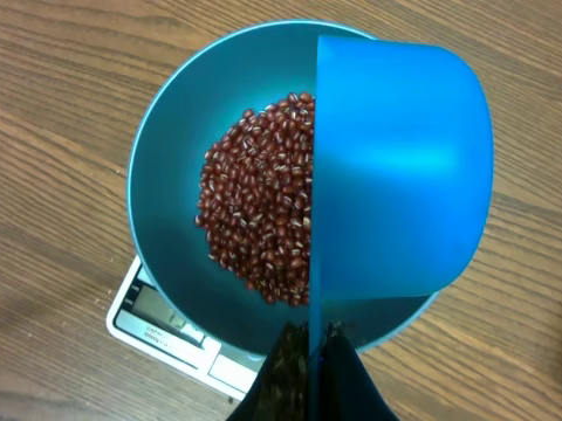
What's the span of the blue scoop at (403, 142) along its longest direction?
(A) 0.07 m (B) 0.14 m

(A)

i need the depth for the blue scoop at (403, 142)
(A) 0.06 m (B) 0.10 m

(B)

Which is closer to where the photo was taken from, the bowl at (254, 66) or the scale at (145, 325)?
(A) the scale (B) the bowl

(B)

